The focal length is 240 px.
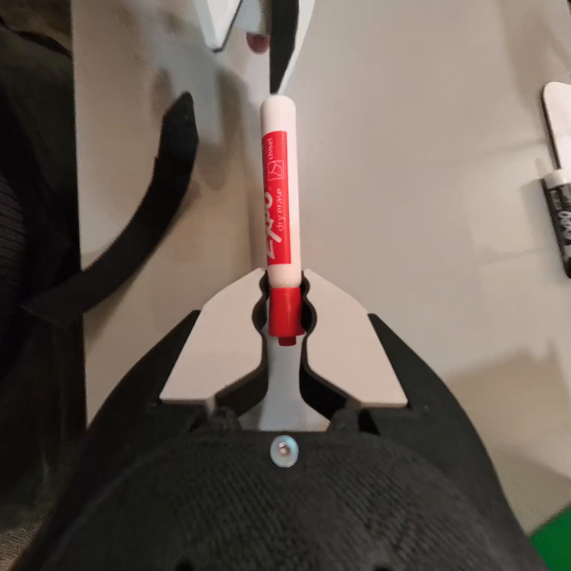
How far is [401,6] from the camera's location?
0.800 feet

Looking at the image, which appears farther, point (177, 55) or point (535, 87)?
point (535, 87)

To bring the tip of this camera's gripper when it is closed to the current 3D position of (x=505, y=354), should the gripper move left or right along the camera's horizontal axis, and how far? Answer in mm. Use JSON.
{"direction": "right", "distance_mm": 201}

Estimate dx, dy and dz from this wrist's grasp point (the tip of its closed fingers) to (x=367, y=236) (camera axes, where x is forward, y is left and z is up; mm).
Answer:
(52, -68, 33)

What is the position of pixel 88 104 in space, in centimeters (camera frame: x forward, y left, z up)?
(15.4, 12.6, 11.6)

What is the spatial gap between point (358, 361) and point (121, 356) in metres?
0.137

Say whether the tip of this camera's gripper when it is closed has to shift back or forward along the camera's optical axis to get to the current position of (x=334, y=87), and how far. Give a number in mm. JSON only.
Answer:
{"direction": "forward", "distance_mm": 63}

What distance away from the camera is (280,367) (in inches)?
6.49

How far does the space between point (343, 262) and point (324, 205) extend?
0.048 metres

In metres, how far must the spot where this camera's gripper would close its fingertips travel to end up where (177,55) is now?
0.180

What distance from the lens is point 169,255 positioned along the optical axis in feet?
0.510

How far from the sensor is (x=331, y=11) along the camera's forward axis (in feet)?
0.717

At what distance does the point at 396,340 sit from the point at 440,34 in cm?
35.6

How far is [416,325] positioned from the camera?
0.199 meters

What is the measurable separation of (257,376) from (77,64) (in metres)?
0.227

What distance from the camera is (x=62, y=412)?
19.1cm

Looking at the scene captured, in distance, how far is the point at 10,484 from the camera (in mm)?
176

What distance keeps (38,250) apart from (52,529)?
254 mm

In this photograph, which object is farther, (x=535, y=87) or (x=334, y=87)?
(x=535, y=87)

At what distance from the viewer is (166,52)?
0.172 metres

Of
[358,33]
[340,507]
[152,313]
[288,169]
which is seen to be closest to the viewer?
[340,507]

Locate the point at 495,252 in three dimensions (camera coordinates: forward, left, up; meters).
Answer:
(0.234, -0.205, 0.033)

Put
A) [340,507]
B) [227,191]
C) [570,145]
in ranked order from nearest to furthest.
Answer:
[340,507] → [227,191] → [570,145]

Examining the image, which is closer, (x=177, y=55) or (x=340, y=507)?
(x=340, y=507)

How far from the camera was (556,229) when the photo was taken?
0.855ft

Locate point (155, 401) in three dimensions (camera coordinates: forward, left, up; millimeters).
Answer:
(63, 34, -31)

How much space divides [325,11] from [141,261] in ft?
0.897
